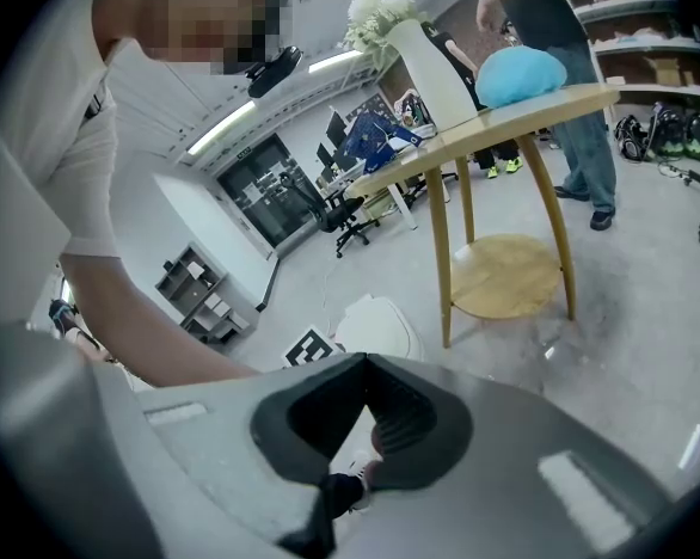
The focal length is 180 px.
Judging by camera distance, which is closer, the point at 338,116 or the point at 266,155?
the point at 338,116

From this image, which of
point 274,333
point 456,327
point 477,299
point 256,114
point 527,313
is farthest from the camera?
point 256,114

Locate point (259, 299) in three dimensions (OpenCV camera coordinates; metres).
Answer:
(-1.232, 0.278, 2.354)

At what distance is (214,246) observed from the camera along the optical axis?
2060mm

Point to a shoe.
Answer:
(360, 459)

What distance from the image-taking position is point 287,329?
1.58 metres

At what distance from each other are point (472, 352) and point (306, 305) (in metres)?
1.42

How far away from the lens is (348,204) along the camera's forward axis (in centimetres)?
180.7

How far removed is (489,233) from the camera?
0.92 m

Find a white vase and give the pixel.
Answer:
(428, 68)

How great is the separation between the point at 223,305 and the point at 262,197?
2.99m

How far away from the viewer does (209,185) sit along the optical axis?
2.84 metres

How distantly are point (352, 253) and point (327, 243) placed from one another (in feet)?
3.37

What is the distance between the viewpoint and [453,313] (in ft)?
2.46

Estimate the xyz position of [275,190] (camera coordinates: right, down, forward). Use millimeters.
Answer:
(-1771, -2039, 3781)

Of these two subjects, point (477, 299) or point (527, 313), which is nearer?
point (527, 313)

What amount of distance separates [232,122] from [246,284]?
8.968 feet

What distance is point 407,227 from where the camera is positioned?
162.9 centimetres

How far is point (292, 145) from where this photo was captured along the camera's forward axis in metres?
3.38
